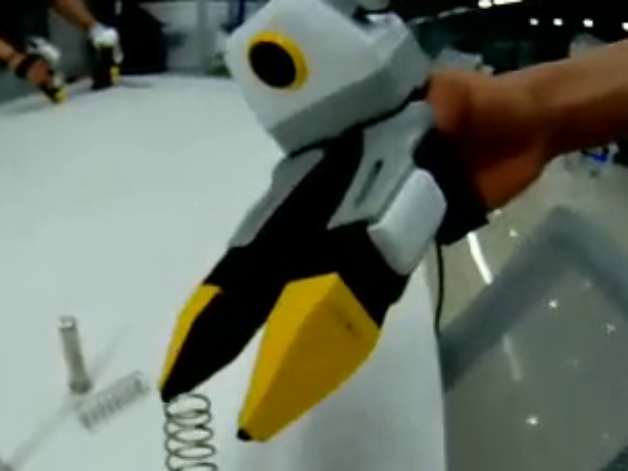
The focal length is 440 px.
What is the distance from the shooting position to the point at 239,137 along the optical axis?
0.847 metres

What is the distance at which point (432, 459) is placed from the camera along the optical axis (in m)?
0.256

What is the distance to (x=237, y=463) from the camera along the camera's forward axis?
8.97 inches

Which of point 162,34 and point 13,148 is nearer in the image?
point 13,148

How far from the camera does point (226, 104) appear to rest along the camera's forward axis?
1140 millimetres

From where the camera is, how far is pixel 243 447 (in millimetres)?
239

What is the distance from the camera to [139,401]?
253 millimetres

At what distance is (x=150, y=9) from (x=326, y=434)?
8.347 feet

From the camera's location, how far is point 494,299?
34.5 centimetres

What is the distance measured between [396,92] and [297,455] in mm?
206

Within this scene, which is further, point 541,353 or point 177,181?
point 177,181

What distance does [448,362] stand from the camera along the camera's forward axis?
1.192 feet

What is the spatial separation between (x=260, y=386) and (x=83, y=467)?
0.162 meters

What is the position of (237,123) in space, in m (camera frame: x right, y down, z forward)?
(-0.162, -0.253, 0.960)

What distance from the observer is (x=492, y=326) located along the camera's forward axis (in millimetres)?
342

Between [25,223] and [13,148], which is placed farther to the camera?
[13,148]

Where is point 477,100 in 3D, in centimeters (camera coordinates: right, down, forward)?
(8.3, -6.6, 19.8)

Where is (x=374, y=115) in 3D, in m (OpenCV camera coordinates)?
(0.026, -0.048, 0.173)

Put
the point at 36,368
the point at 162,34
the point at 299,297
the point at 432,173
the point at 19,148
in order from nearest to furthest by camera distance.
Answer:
the point at 299,297
the point at 432,173
the point at 36,368
the point at 19,148
the point at 162,34

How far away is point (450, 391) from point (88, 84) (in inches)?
62.45

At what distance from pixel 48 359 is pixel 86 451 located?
89 millimetres

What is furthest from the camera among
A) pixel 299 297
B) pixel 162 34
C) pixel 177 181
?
pixel 162 34
